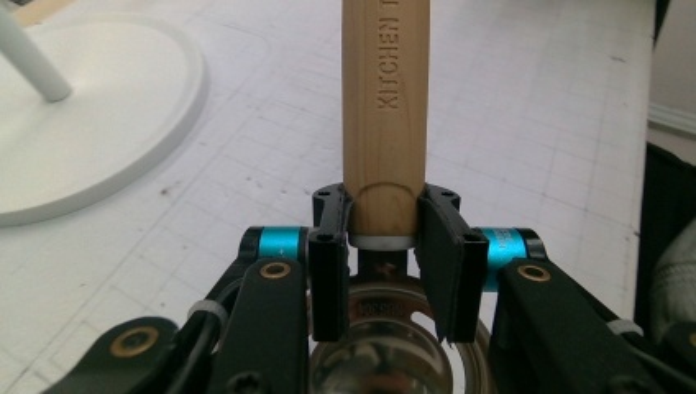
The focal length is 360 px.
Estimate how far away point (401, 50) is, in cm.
9.2
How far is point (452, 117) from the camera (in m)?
0.24
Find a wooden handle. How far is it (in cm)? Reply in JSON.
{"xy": [384, 23], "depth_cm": 9.1}
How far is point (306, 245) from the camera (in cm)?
7.9
